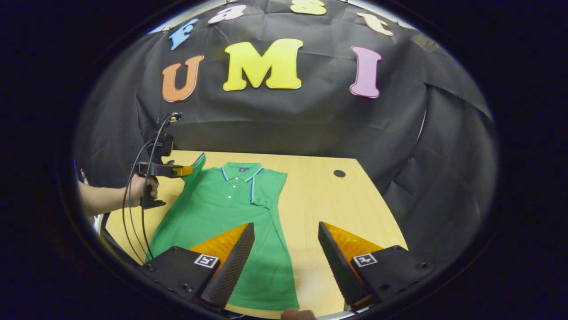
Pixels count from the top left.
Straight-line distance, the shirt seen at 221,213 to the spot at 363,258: 40 cm.
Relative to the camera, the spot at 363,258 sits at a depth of 6 cm.
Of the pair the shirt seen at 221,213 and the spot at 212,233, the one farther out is the shirt seen at 221,213.
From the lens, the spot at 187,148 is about 69 cm away.
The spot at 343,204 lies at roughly 42 cm from the camera.
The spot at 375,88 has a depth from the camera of 46 cm.
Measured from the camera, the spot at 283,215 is 38 cm away.
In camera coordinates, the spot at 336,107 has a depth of 55 cm.
